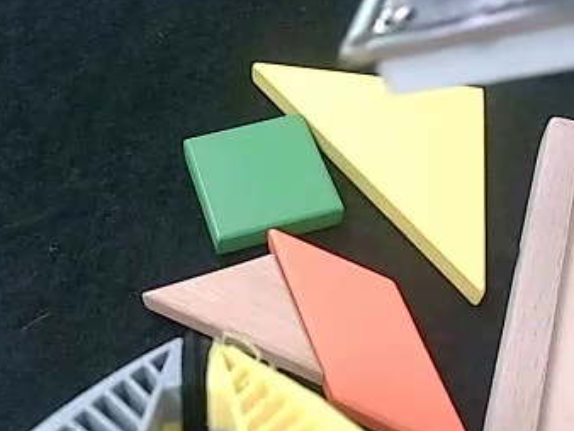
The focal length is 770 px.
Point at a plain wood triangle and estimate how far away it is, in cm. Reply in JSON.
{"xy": [235, 304], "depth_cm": 18.5}
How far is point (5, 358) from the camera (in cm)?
18.2
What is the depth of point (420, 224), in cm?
19.4
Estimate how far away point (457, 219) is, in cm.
19.4
